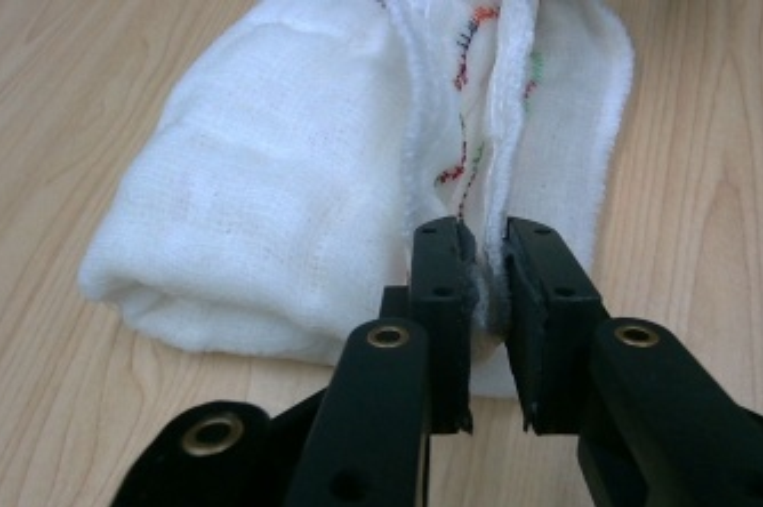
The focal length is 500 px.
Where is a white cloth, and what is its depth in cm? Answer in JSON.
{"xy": [368, 117], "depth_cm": 13.6}
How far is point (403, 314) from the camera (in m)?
0.09
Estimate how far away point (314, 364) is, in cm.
13.9
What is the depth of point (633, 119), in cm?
16.1
